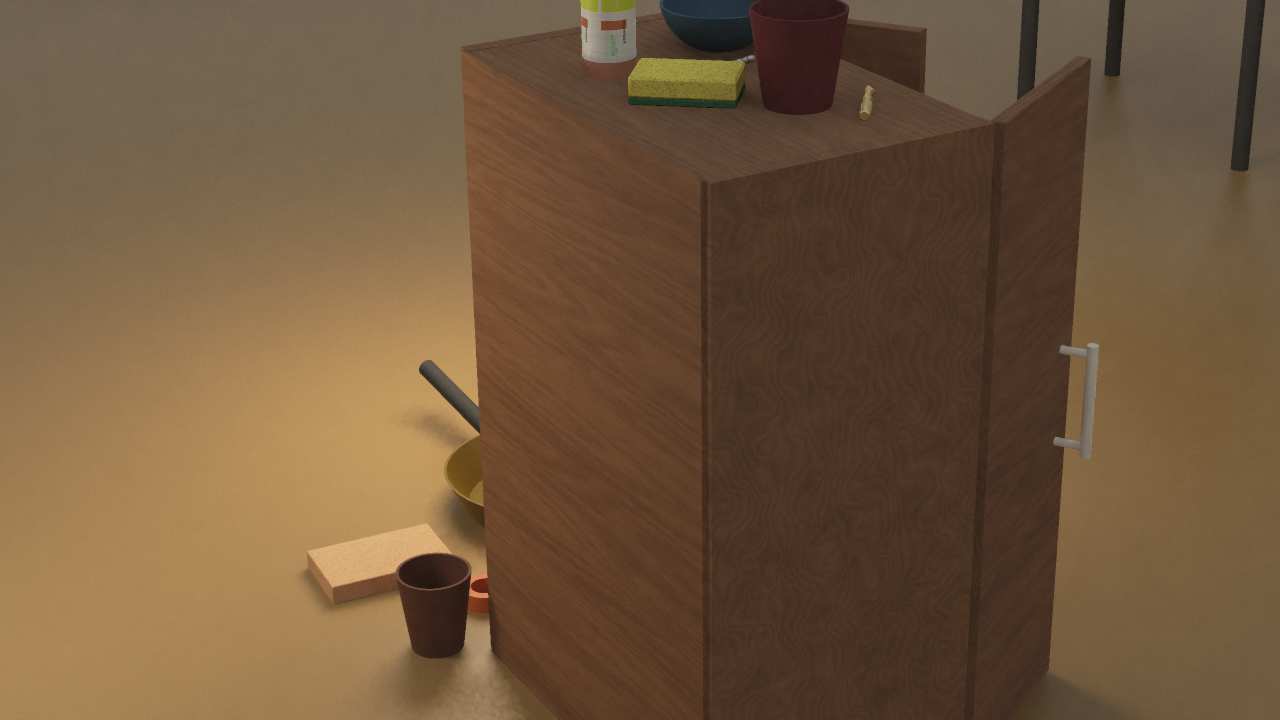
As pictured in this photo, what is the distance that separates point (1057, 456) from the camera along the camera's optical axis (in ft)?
6.909

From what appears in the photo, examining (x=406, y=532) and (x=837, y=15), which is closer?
(x=837, y=15)

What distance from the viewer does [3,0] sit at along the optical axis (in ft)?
15.344

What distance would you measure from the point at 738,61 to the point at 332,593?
0.805 m

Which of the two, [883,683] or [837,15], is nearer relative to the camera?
[837,15]

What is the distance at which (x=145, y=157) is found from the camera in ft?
12.223

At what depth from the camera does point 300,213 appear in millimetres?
3466

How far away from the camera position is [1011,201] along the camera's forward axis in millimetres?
1848

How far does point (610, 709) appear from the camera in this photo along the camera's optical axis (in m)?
2.044

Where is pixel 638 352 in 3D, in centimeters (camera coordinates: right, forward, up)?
(-0.1, 183.5, 0.6)

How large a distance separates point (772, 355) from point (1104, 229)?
1702mm

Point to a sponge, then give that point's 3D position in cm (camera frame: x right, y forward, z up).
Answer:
[687, 83], at (3.9, 184.1, 23.0)

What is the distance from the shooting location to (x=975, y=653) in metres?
2.004

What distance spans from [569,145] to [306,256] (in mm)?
1499

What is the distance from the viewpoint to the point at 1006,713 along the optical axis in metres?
2.121

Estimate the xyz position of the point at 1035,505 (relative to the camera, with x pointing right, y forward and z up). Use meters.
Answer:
(0.370, 2.074, -0.136)

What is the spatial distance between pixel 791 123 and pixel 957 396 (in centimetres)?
27.8

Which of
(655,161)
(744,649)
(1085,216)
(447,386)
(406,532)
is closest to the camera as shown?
(655,161)

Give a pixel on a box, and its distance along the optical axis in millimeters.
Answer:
(369, 562), 2405 millimeters
